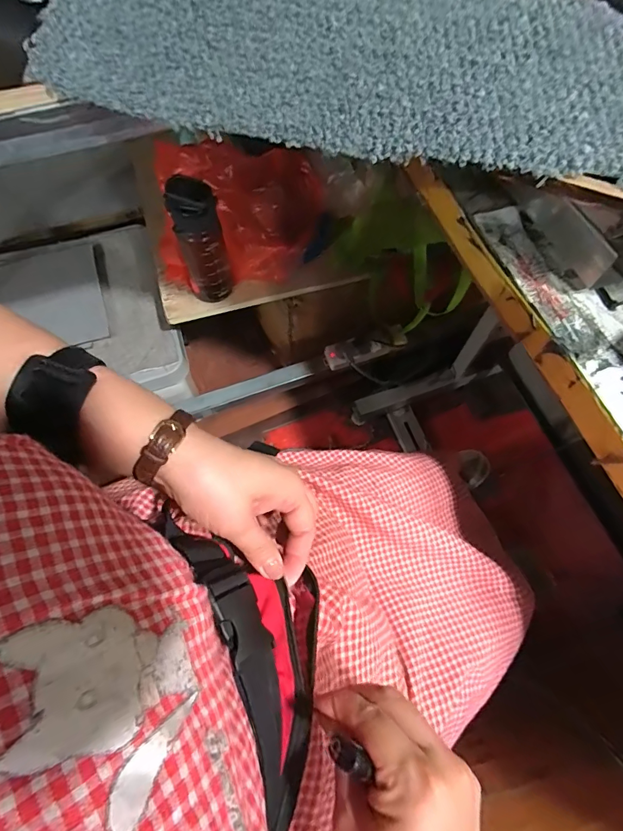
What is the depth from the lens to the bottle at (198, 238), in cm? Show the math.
Opposite edges: (179, 174), (221, 300)
True span across the view ≈ 22.3 cm
Apparent span = sqrt((221 - 179)^2 + (300 - 174)^2) = 133 px
Focal length ≈ 410 px
Depth = focal length * true span / apparent span = 410 * 22.3 / 133 = 68.7 cm
